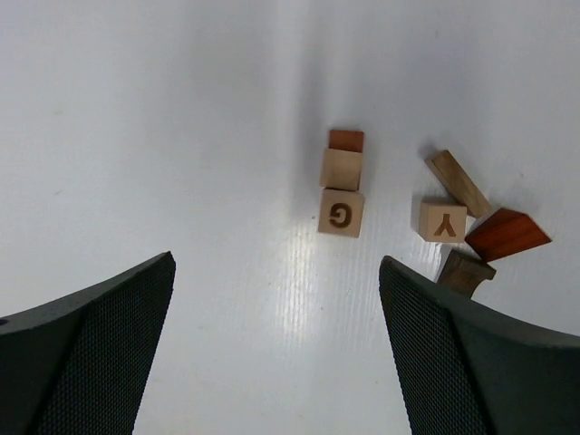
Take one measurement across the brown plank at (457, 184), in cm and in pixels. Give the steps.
Actual size ~ 2.1 cm
Edges: (447, 192), (469, 176)
Size in the image = sqrt((469 - 447)**2 + (192 - 176)**2) = 27 px
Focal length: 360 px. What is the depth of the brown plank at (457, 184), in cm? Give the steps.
Depth = focal length * actual size / size in the image = 360 * 2.1 / 27 = 28.0 cm
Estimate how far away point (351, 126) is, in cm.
30.5
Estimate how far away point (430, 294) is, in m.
0.101
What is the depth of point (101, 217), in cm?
36.0
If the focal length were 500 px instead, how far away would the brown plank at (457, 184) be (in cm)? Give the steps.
Depth = focal length * actual size / size in the image = 500 * 2.1 / 27 = 38.9 cm
